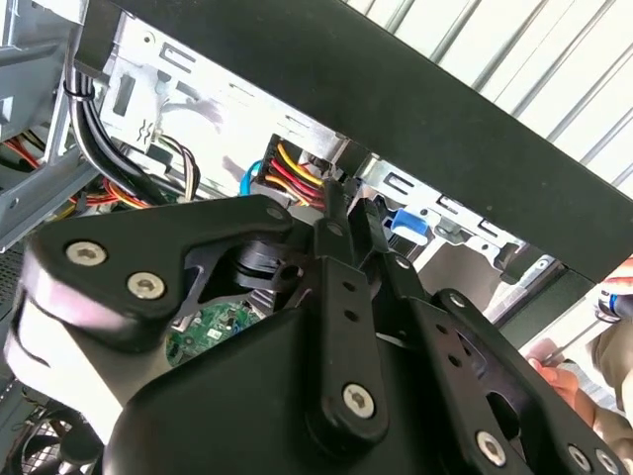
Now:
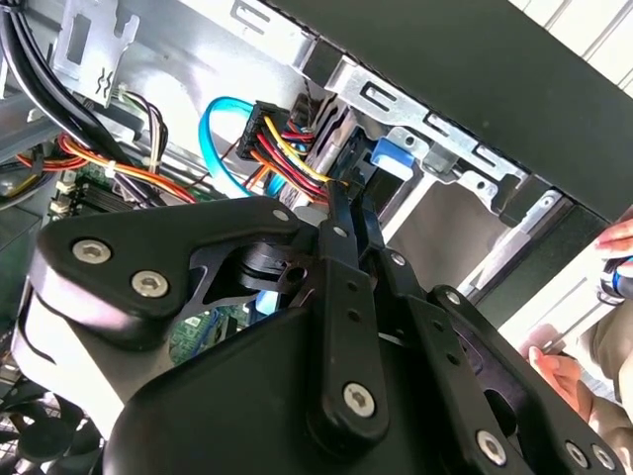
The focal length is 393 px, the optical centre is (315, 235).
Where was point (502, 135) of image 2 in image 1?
[504, 215]
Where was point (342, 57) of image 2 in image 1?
[369, 154]
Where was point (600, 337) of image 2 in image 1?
[603, 348]
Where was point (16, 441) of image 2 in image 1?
[57, 445]
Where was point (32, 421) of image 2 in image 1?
[69, 426]
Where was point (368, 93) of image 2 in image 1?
[390, 181]
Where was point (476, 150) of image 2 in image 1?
[481, 224]
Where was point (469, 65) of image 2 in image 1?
[476, 163]
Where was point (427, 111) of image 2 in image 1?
[440, 194]
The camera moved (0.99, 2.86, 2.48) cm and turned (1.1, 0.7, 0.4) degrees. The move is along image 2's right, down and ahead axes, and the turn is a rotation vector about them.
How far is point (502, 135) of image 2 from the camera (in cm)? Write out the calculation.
Match in image 1: (504, 215)
Lens distortion: small
With the camera's turn undone = (504, 215) rotated by (-1.1, -0.7, -0.4) degrees = (498, 221)
Disparity in y = 221 - 135 = 86 px
Pixels from centre = 221 - 235 = -14 px
Depth = (focal length * move down - pixels from centre * move ahead) / disparity = (393 * 2.86 - (-14) * 2.48) / 86 = (1123.98 - (-34.72)) / 86 = 1158.7 / 86 = 13.5 cm
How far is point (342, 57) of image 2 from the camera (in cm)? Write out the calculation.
Match in image 1: (369, 154)
Lens distortion: small
With the camera's turn undone = (369, 154) rotated by (-1.1, -0.7, -0.4) degrees = (363, 162)
Disparity in y = 162 - 57 = 105 px
Pixels from centre = 162 - 235 = -73 px
Depth = (focal length * move down - pixels from centre * move ahead) / disparity = (393 * 2.86 - (-73) * 2.48) / 105 = (1123.98 - (-181.04)) / 105 = 1305.02 / 105 = 12.4 cm
